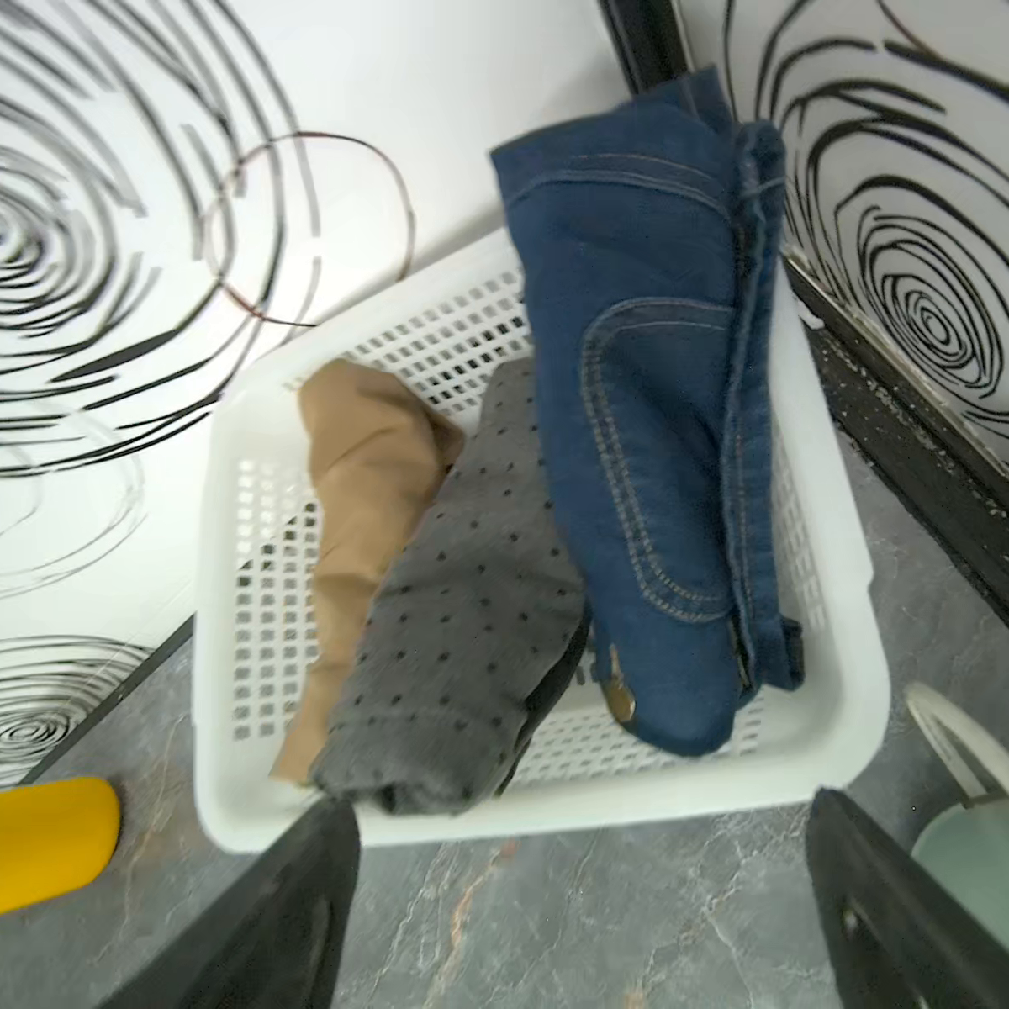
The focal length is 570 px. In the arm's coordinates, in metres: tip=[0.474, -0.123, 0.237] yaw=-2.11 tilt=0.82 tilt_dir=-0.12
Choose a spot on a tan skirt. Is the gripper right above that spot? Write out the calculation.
Tan skirt: at (370, 488)
Where the gripper would land: (732, 738)
Offset right in the image ≈ -0.209 m
Offset up in the image ≈ 0.122 m
Image right, in the arm's axes = (cos(yaw), sin(yaw)) = (cos(-2.11), sin(-2.11)) = (-0.513, -0.858)
Image up, in the arm's axes = (-sin(yaw), cos(yaw)) = (0.858, -0.513)
Move = offset right * image right + offset up * image up = -0.209 * (-0.513, -0.858) + 0.122 * (0.858, -0.513) = (0.212, 0.117) m
Target = tip + move = (0.474, -0.123) + (0.212, 0.117) = (0.686, -0.006) m
Length of the move = sqrt(0.212^2 + 0.117^2) = 0.242 m
Lined up (within 0.02 m)? 0.242 >= 0.02, so no
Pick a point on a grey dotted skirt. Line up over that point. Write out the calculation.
Grey dotted skirt: at (471, 612)
Where the gripper would land: (732, 738)
Offset right in the image ≈ -0.111 m
Offset up in the image ≈ 0.048 m
Image right, in the arm's axes = (cos(yaw), sin(yaw)) = (cos(-2.11), sin(-2.11)) = (-0.513, -0.858)
Image up, in the arm's axes = (-sin(yaw), cos(yaw)) = (0.858, -0.513)
Move = offset right * image right + offset up * image up = -0.111 * (-0.513, -0.858) + 0.048 * (0.858, -0.513) = (0.098, 0.071) m
Target = tip + move = (0.474, -0.123) + (0.098, 0.071) = (0.572, -0.052) m
Length of the move = sqrt(0.098^2 + 0.071^2) = 0.121 m
Lined up already (within 0.02 m)? 0.121 >= 0.02, so no
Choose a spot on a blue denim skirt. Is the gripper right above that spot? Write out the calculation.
Blue denim skirt: at (645, 393)
Where the gripper would land: (732, 738)
Offset right in the image ≈ -0.018 m
Offset up in the image ≈ 0.122 m
Image right, in the arm's axes = (cos(yaw), sin(yaw)) = (cos(-2.11), sin(-2.11)) = (-0.513, -0.858)
Image up, in the arm's axes = (-sin(yaw), cos(yaw)) = (0.858, -0.513)
Move = offset right * image right + offset up * image up = -0.018 * (-0.513, -0.858) + 0.122 * (0.858, -0.513) = (0.114, -0.047) m
Target = tip + move = (0.474, -0.123) + (0.114, -0.047) = (0.588, -0.170) m
Length of the move = sqrt(0.114^2 + (-0.047)^2) = 0.123 m
Lined up (within 0.02 m)? 0.123 >= 0.02, so no
